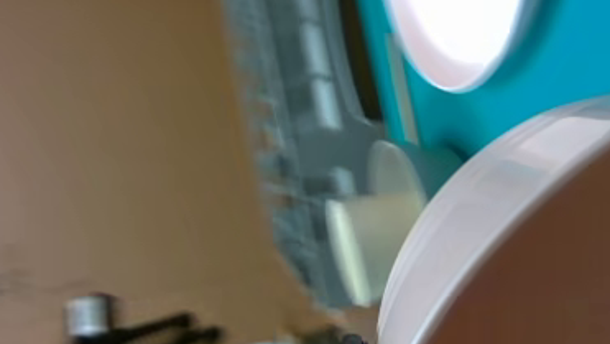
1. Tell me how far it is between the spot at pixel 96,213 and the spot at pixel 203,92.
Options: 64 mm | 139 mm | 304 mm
304 mm
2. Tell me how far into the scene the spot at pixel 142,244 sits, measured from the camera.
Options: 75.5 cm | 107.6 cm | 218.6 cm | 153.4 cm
107.6 cm
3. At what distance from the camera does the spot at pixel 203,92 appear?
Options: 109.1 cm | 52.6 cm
109.1 cm
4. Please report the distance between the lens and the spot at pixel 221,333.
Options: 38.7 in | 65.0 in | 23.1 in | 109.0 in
23.1 in
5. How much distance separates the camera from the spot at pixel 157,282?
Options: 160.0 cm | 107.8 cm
107.8 cm
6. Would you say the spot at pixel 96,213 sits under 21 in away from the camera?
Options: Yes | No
No
